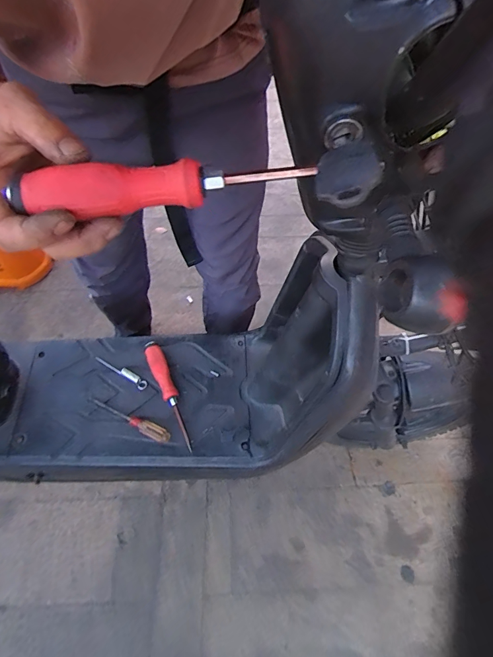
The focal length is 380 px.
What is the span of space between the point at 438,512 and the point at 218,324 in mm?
642

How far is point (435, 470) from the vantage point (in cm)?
89.9

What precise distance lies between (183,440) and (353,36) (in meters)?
0.564

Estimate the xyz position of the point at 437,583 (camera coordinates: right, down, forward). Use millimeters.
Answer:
(389, 520, 785)

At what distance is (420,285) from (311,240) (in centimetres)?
27.3

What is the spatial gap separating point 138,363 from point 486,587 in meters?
0.819

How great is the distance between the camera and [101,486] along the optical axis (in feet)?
2.778

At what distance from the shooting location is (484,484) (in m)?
0.885

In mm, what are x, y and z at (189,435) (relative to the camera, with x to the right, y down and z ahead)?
(-93, 174, 626)

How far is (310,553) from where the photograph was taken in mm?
809

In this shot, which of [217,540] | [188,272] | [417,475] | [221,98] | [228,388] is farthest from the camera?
[188,272]

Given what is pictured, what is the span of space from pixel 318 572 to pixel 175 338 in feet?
1.855

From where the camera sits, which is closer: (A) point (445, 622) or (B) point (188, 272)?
(A) point (445, 622)

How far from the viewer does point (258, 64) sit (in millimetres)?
473

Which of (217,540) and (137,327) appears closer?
(217,540)

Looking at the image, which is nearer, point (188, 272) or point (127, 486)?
point (127, 486)

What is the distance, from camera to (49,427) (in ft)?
2.068

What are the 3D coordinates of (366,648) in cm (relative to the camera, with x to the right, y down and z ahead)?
(22.8, 60.8, 73.2)

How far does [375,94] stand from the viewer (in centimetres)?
18.4

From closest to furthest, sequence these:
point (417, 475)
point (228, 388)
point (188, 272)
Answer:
point (228, 388) < point (417, 475) < point (188, 272)

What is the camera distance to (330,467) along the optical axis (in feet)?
2.940

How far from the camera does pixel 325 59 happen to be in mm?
191

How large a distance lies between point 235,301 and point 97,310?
0.579 metres
